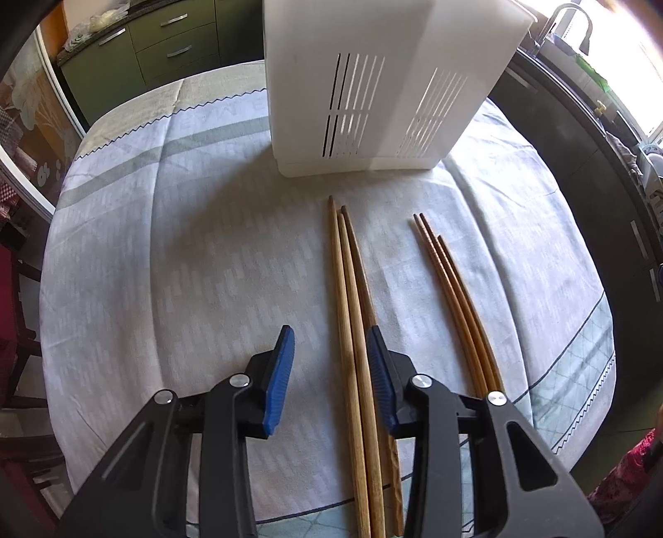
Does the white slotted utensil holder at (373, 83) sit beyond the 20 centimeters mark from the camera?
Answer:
No
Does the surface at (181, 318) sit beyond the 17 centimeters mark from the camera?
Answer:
No
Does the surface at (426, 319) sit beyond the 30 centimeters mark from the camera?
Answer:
No
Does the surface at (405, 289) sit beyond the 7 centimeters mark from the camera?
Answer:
Yes
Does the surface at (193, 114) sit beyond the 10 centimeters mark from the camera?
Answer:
Yes
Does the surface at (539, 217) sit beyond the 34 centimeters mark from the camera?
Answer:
No
